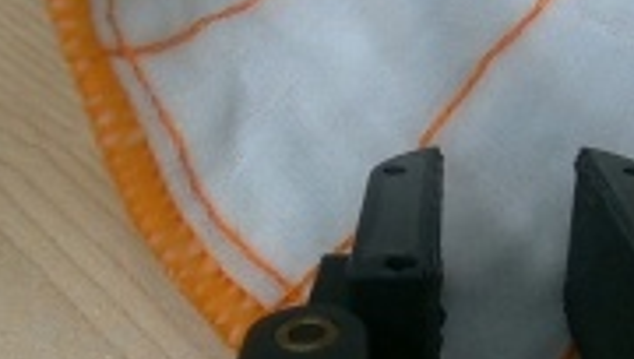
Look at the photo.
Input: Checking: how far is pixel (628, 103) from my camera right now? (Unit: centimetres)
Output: ~11.7 centimetres.
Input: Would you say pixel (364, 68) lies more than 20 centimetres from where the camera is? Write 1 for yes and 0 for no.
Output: 0
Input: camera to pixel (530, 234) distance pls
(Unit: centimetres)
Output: ~9.8 centimetres.
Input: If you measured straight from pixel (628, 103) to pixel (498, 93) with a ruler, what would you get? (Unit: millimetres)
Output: ~21 millimetres.
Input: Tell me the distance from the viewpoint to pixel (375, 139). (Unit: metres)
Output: ~0.115 metres.
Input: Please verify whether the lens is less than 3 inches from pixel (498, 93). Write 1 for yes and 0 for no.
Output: 0
